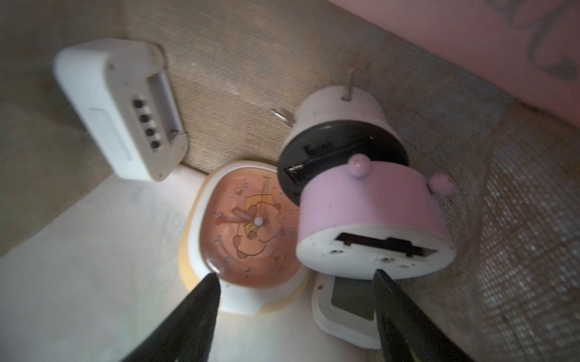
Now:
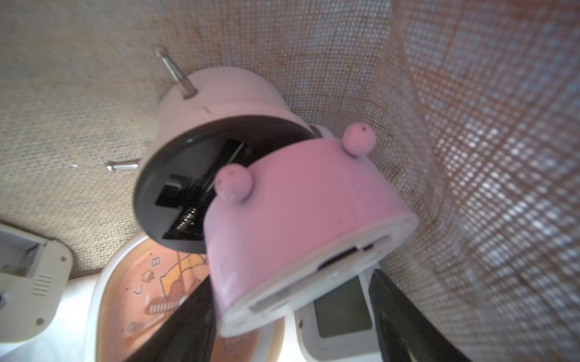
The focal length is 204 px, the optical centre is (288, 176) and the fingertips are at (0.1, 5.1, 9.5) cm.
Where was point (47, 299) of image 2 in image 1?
[170, 164]
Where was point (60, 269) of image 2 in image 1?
[179, 153]
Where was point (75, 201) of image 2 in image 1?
[217, 116]
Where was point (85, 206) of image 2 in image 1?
[219, 123]
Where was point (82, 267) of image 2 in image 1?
[186, 159]
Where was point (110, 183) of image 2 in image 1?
[243, 118]
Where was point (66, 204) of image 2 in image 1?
[211, 115]
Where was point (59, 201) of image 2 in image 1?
[210, 110]
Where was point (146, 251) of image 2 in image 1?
[243, 175]
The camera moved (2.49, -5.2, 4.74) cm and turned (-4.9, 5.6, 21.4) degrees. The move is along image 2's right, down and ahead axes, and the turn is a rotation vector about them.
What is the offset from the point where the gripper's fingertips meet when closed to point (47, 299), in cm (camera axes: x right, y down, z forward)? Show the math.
In image 1: (170, 164)
Lens distortion: small, but non-square pixels can throw off triangulation
Estimated depth ~ 12.2 cm
Right of the camera ~ -14.5 cm
Down from the camera ~ 6.9 cm
Offset = (right, down, depth) - fingertips = (-14.5, 6.9, 12.2) - (0.1, 5.1, 9.5) = (-14.6, 1.8, 2.7) cm
Would closing now pinch that exact spot? no
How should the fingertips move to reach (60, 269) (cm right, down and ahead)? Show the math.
In image 1: (179, 153)
Lens distortion: small, but non-square pixels can throw off triangulation
Estimated depth ~ 13.2 cm
Right of the camera ~ -14.9 cm
Down from the camera ~ 5.7 cm
Offset = (right, down, depth) - fingertips = (-14.9, 5.7, 13.2) - (0.1, 5.1, 9.5) = (-15.0, 0.6, 3.7) cm
Would closing now pinch that exact spot? no
